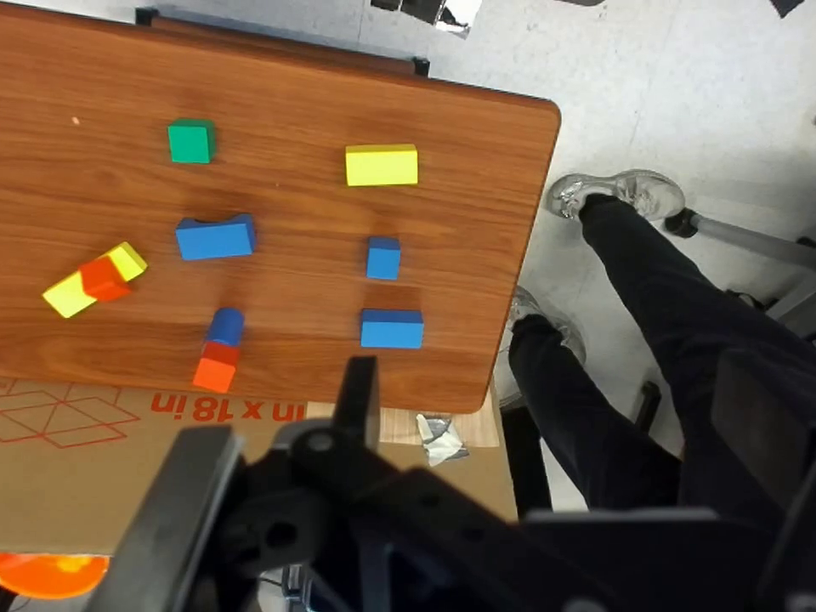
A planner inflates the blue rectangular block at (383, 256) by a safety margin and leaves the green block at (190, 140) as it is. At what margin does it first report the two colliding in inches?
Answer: 6 in
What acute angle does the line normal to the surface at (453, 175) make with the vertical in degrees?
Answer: 0 degrees
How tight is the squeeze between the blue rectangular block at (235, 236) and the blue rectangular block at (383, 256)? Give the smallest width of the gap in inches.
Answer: 4 in
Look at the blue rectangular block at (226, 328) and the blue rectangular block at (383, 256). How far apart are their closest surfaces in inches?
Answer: 5 in
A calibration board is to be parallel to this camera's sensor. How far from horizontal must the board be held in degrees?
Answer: 28 degrees
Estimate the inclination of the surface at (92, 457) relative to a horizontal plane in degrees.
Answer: 74 degrees
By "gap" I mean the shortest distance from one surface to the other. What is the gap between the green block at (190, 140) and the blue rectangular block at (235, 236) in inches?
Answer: 2 in
